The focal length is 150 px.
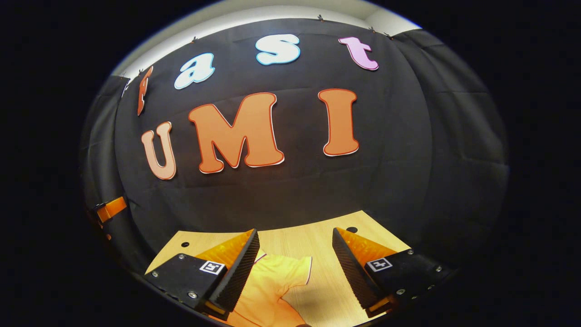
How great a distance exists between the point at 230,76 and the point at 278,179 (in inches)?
20.34

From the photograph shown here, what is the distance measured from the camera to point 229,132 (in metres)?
0.492

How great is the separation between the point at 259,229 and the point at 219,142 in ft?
1.631

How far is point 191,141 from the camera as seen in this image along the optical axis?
48.3cm

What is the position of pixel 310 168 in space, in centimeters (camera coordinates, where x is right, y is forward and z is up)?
(7.6, 56.9, -0.6)

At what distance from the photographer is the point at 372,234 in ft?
1.531

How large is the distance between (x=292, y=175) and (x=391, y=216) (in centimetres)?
72.1

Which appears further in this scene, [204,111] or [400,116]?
[400,116]

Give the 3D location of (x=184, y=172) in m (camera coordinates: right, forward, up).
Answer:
(-0.475, 0.522, -0.027)

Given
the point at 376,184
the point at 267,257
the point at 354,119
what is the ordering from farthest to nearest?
the point at 376,184 → the point at 354,119 → the point at 267,257

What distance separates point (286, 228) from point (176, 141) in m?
0.689

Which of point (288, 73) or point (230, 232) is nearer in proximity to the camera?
point (288, 73)

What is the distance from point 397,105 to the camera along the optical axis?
514 mm

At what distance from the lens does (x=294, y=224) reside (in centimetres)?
65.9

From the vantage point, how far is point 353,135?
0.537m

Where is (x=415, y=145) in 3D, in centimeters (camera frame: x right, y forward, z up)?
(67.6, 56.9, 13.6)

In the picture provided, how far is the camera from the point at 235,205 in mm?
595

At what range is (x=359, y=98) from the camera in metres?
0.496

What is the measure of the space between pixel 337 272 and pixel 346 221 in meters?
0.324

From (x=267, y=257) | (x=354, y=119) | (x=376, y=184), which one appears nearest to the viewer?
(x=267, y=257)

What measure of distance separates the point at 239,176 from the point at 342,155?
0.423 m

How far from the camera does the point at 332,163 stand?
569 millimetres
